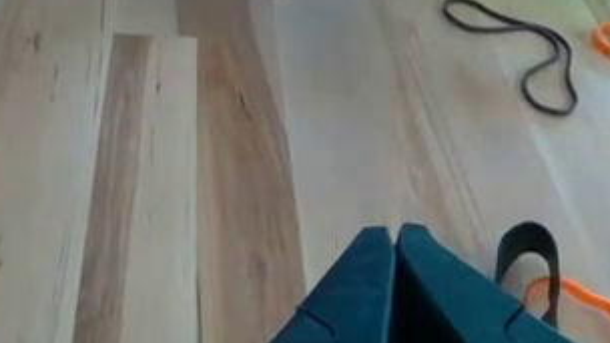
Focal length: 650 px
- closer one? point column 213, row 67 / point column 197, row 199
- Point column 197, row 199
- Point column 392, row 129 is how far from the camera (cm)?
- 33.3 centimetres
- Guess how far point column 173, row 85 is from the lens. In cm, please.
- 33.1 centimetres
